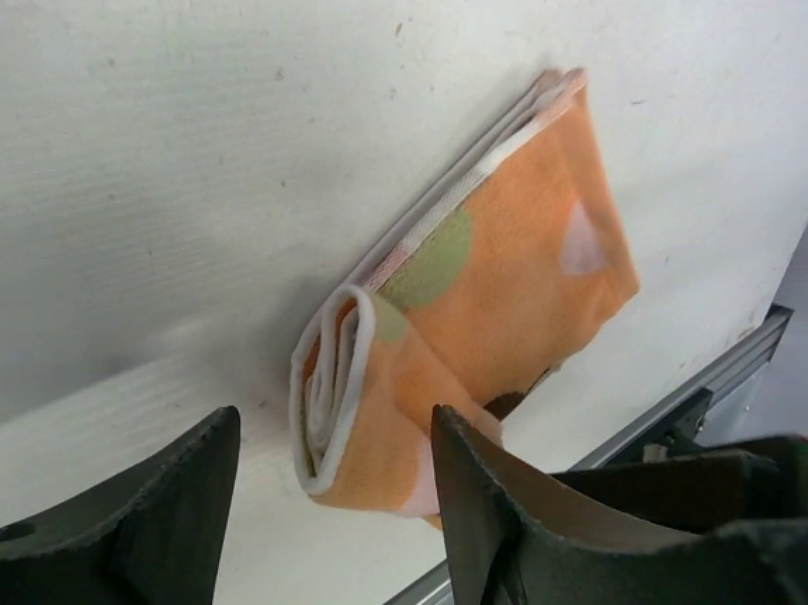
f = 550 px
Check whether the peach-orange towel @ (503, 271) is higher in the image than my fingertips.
Yes.
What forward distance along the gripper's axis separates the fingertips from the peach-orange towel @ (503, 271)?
Approx. 89 mm.
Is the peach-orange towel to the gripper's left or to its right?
Right.
